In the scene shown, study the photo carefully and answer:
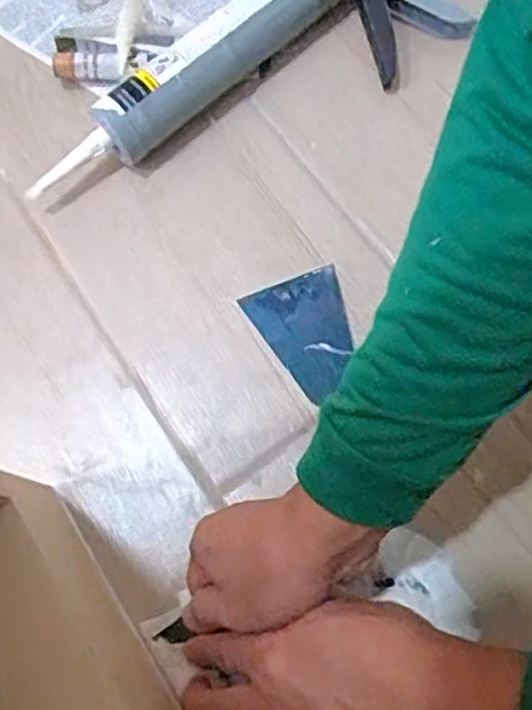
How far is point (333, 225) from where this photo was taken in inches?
21.68

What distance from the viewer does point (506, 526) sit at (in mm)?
488

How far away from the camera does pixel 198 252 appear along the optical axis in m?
0.553

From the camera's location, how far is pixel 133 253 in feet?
1.841

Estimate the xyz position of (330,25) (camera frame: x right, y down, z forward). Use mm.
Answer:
(56, -286, 608)

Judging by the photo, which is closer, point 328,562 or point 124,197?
point 328,562

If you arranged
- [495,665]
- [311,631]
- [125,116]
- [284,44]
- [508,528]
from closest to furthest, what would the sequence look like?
1. [495,665]
2. [311,631]
3. [508,528]
4. [125,116]
5. [284,44]

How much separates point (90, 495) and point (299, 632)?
0.187m

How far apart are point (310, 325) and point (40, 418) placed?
0.202m

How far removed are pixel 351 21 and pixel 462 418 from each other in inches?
16.32

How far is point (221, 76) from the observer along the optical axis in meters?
0.563

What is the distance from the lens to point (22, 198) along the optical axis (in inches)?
22.62

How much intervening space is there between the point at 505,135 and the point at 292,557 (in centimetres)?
23.0

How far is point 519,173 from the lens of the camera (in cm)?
29.8

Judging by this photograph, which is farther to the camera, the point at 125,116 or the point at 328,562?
the point at 125,116

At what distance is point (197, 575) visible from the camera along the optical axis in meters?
0.452

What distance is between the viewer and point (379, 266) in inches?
21.07

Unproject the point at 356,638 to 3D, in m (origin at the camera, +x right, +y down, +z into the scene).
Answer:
(0.044, 0.136, 0.364)

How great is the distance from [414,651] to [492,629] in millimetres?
144

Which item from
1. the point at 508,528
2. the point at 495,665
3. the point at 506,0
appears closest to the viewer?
the point at 506,0

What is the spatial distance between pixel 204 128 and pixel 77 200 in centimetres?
11.9

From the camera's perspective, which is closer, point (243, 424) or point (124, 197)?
point (243, 424)

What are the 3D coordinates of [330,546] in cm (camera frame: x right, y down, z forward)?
(3.3, 9.7, 37.9)
